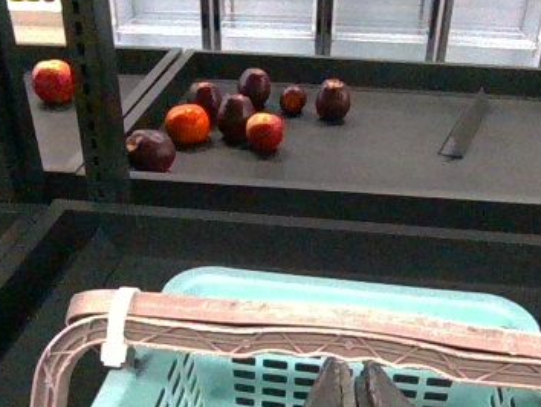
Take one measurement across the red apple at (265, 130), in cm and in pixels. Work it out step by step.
Real span ≈ 7.4 cm
Edges: (265, 113), (265, 152)
Apparent span = 152 − 113 = 39 px
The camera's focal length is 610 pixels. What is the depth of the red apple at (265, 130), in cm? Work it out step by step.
Distance = focal length × real span / apparent span = 610 × 7.4 / 39 = 115.7 cm
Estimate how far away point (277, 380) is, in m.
0.527
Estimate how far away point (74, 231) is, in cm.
83.4
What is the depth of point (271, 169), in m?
1.139
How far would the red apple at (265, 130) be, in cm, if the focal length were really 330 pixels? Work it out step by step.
Distance = focal length × real span / apparent span = 330 × 7.4 / 39 = 62.6 cm
